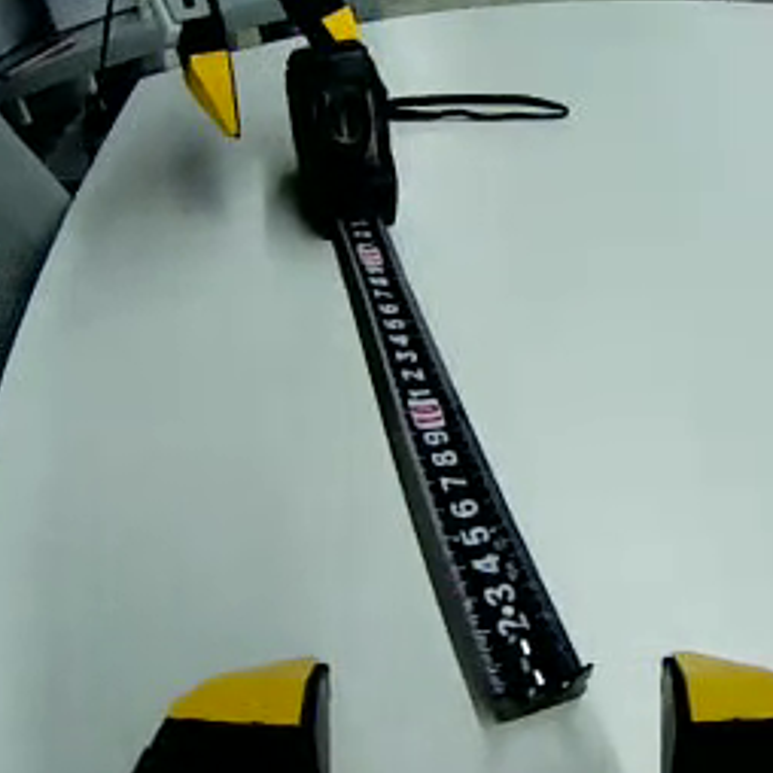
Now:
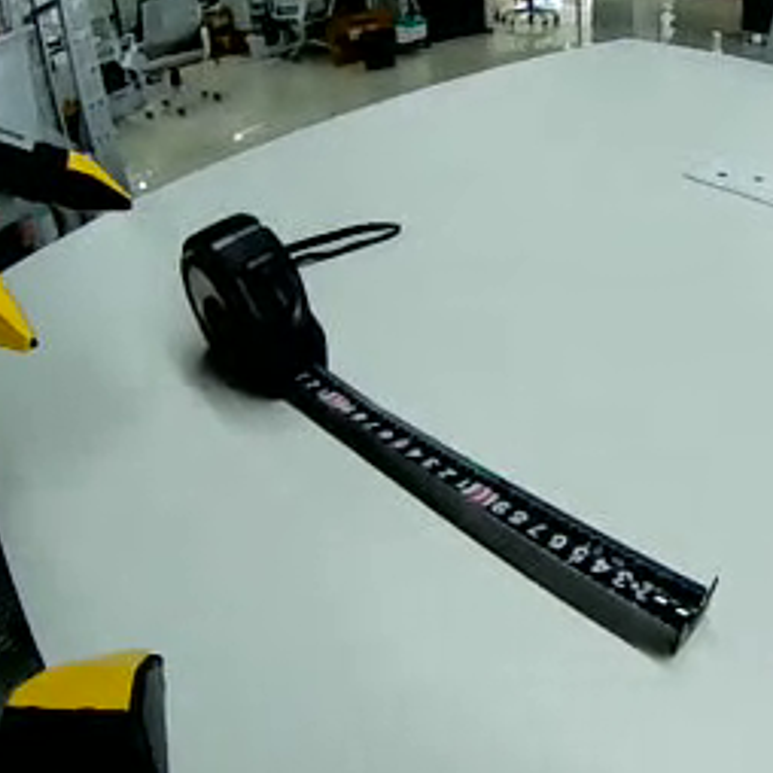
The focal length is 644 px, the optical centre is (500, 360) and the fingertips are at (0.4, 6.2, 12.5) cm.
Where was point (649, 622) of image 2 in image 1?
[485, 671]
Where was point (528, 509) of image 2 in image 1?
[461, 453]
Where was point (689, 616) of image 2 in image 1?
[544, 687]
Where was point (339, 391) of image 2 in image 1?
[381, 249]
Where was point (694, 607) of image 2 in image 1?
[557, 682]
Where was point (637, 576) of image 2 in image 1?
[518, 601]
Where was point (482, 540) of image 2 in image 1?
[400, 465]
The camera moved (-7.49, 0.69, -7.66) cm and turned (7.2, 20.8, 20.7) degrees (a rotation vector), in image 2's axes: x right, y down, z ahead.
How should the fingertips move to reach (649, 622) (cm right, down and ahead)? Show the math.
Match in image 1: (485, 671)
Lens distortion: large, but it mostly cancels out here
With the camera's turn undone = (485, 671) rotated by (-7.2, -20.8, -20.7) degrees = (379, 822)
Parallax in x = 379 - 649 = -270 px
Pixels from centre = 379 - 500 = -121 px
Depth = (focal length * move right - pixels from centre * move ahead) / parallax = (644 * (-7.49) - (-121) * (-7.66)) / (-270) = (-4823.56 - 926.86) / (-270) = -5750.42 / (-270) = 21.3 cm
Right of the camera: about 5.3 cm
Down from the camera: about 9.4 cm
Offset = (right, down, depth) - fingertips = (5.3, 9.4, 21.3) - (0.4, 6.2, 12.5) = (4.9, 3.2, 8.8) cm
Between the fingers? no
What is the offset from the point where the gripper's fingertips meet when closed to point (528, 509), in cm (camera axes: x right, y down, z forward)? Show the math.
Match in image 1: (461, 453)
Lens distortion: small
With the camera's turn undone = (461, 453) rotated by (-7.2, -20.8, -20.7) degrees = (267, 602)
Parallax in x = 267 - 528 = -261 px
Pixels from centre = 267 - 500 = -233 px
Depth = (focal length * move right - pixels from centre * move ahead) / parallax = (644 * (-7.49) - (-233) * (-7.66)) / (-261) = (-4823.56 - 1784.78) / (-261) = -6608.34 / (-261) = 25.3 cm
Right of the camera = (x - centre x) * depth / focal length = (528 - 500) * 25.3 / 644 = 1.1 cm
Down from the camera = (y - centre y) * depth / focal length = (509 - 360) * 25.3 / 644 = 5.9 cm
Offset = (right, down, depth) - fingertips = (1.1, 5.9, 25.3) - (0.4, 6.2, 12.5) = (0.7, -0.3, 12.8) cm
Between the fingers? no
